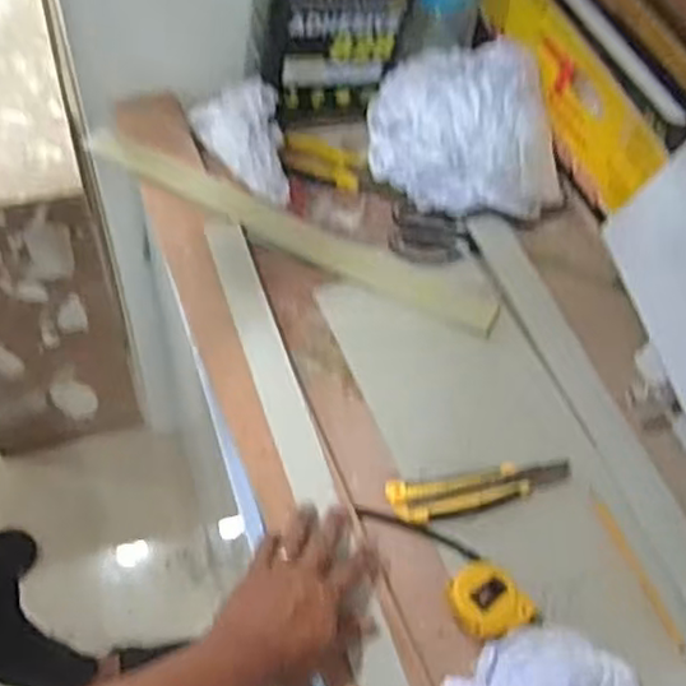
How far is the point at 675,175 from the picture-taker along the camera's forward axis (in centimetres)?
81.1

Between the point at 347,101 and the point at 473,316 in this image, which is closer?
the point at 473,316

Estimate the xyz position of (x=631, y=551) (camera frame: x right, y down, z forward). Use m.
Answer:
(0.267, 0.195, 0.774)

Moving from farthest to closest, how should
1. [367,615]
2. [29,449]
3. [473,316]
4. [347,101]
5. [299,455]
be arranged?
1. [29,449]
2. [347,101]
3. [473,316]
4. [299,455]
5. [367,615]

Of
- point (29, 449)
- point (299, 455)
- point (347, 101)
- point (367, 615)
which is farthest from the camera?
point (29, 449)

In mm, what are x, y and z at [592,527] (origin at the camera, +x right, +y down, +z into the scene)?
(233, 175, 784)

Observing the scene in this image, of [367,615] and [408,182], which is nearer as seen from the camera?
[367,615]

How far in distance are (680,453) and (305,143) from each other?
1.789ft

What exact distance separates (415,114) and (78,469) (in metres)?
1.047

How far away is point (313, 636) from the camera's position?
613mm

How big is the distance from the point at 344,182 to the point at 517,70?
0.225 metres

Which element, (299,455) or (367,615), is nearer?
(367,615)

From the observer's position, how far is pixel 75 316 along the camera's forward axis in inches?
53.23

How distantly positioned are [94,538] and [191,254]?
0.945 metres

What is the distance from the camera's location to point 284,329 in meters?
0.873

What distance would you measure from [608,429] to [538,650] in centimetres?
24.4

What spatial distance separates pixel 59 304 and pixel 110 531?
0.558 meters

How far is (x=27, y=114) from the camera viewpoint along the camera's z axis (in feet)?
4.019

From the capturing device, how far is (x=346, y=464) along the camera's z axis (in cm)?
79.4

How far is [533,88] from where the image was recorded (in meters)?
0.979

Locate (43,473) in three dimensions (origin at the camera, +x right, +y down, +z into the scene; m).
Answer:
(-0.594, 0.261, 1.619)

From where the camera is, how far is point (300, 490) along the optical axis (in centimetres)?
75.4

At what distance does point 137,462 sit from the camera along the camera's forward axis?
5.441 ft
